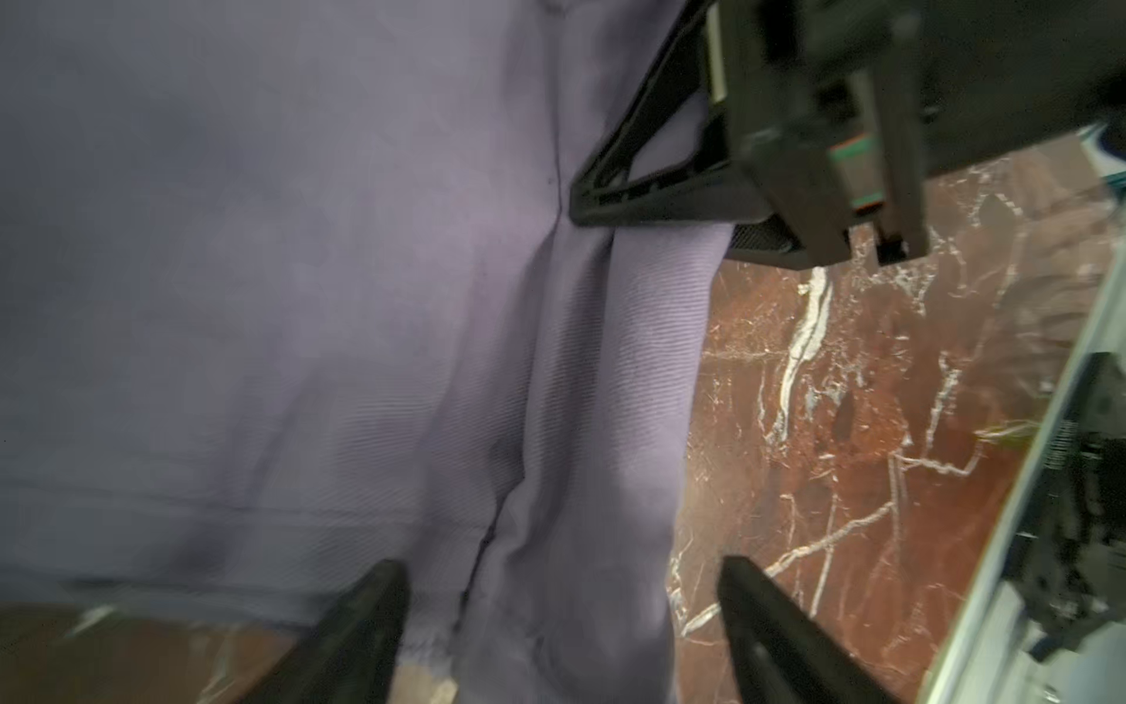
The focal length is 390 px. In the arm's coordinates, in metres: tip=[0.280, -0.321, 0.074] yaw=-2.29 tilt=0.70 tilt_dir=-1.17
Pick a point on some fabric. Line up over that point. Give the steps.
Fabric: at (334, 362)
Spot straight below the gripper: (517, 522)
Error right in the picture ~ -0.060 m
Error up in the picture ~ 0.050 m
Picture right, in the arm's axes = (cos(yaw), sin(yaw)) = (cos(-2.29), sin(-2.29)) = (-0.659, -0.752)
Picture up, in the arm's axes = (-sin(yaw), cos(yaw)) = (0.752, -0.659)
Move = error right * picture right + error up * picture up = -0.060 * (-0.659, -0.752) + 0.050 * (0.752, -0.659) = (0.077, 0.012) m
Target = tip + move = (0.280, -0.321) + (0.077, 0.012) = (0.357, -0.309) m
Distance to move = sqrt(0.077**2 + 0.012**2) = 0.078 m
Lined up already (within 0.02 m)? 0.078 >= 0.02, so no
